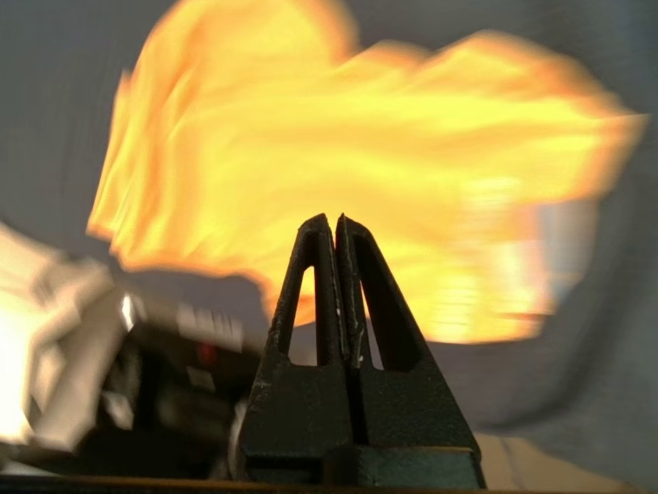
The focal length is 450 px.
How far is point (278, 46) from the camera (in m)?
0.263
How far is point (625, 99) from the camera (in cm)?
27.0
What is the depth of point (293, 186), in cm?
28.1
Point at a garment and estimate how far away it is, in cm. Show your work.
Location: (347, 153)
Edge pixels: (113, 111), (594, 224)
Span in the image = √((594 - 113)² + (224 - 111)²) = 494 px
True span ≈ 31.3 cm
Distance = focal length × true span / span in the image = 450 × 31.3 / 494 = 28.5 cm
